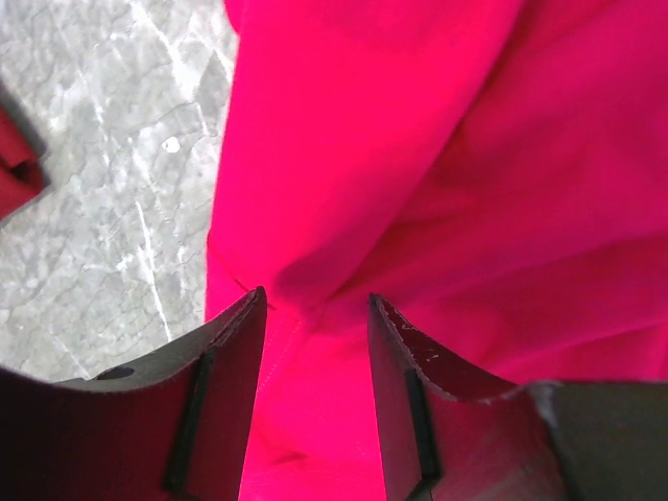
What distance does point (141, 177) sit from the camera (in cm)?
17.9

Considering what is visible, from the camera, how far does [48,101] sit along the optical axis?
7.05 inches

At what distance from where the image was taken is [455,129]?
5.11 inches

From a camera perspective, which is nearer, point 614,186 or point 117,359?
point 614,186

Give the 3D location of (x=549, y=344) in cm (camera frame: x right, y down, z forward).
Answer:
(7.7, 3.3, 14.4)

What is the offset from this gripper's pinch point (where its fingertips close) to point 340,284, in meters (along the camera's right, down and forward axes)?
(0.009, -0.006, 0.009)

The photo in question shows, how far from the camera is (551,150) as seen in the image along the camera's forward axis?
127mm

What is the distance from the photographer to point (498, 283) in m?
0.148

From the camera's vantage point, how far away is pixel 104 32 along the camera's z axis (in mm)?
161

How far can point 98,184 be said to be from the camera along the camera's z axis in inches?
7.35

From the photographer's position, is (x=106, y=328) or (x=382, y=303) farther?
(x=106, y=328)

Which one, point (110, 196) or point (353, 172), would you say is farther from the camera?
point (110, 196)

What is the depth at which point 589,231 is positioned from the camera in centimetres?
13.1

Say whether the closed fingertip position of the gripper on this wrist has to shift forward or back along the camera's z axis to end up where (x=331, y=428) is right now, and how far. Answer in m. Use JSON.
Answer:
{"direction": "forward", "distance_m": 0.044}

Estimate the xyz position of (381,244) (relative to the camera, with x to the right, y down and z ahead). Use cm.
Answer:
(1.8, -0.3, 15.3)

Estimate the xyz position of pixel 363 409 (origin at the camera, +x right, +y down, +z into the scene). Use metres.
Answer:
(0.014, 0.071, 0.185)

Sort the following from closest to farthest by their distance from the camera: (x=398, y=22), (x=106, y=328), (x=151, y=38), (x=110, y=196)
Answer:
(x=398, y=22)
(x=151, y=38)
(x=110, y=196)
(x=106, y=328)

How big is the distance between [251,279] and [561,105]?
0.121m

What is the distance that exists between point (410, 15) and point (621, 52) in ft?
0.193

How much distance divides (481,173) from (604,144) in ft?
0.118

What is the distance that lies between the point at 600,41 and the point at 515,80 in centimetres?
2.3

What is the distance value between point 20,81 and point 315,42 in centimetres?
14.7

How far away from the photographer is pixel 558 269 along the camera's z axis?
13.9cm

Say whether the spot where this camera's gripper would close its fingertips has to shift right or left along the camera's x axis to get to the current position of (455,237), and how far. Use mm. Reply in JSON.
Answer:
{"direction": "right", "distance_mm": 49}

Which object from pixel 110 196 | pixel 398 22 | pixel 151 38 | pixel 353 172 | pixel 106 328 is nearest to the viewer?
pixel 398 22

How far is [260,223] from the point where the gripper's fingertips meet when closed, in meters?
0.035

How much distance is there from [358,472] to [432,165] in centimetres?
14.9
